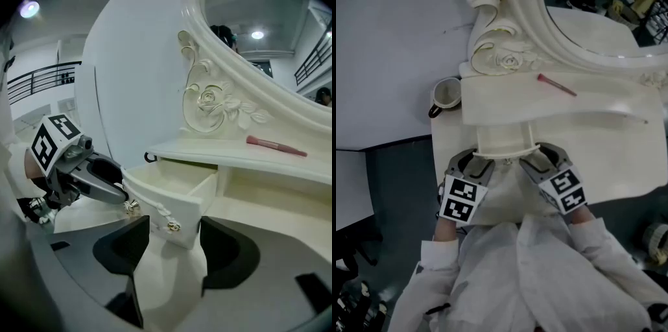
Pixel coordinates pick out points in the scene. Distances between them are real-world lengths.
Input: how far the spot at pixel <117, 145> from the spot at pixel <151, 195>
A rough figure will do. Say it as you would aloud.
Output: Eighty-eight centimetres.
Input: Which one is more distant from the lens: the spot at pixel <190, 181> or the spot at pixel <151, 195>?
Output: The spot at pixel <190, 181>.
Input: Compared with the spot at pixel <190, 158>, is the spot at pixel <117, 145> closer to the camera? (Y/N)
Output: N.
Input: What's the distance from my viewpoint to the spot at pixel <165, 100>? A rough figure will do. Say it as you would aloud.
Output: Thirty-three centimetres.
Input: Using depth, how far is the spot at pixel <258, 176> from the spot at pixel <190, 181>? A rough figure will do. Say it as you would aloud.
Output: Sixteen centimetres.
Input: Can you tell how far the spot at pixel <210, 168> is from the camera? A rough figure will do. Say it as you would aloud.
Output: Fifteen centimetres.
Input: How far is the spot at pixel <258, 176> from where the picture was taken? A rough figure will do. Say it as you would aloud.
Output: Sixteen centimetres.
